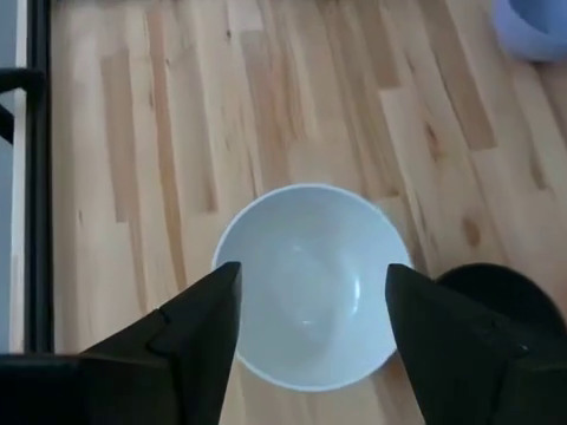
Operator: Given the spot at (230, 210) and the white bowl at (312, 283), return the one farther from the camera.
Robot: The spot at (230, 210) lies farther out.
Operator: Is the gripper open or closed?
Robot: It is open.
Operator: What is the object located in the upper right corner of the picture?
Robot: A bluish-purple bowl or cup, partly visible
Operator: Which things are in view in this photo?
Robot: A white bowl, a bluish-purple container, a dark round object, a wooden tabletop, a black bar and black gripper fingers
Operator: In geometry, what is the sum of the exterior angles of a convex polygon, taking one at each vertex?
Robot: The exterior angles of any convex polygon sum to 360 degrees.
Operator: Is it the spot at (523, 129) or the spot at (448, 274) that's farther from the camera?
Robot: The spot at (523, 129) is deeper.
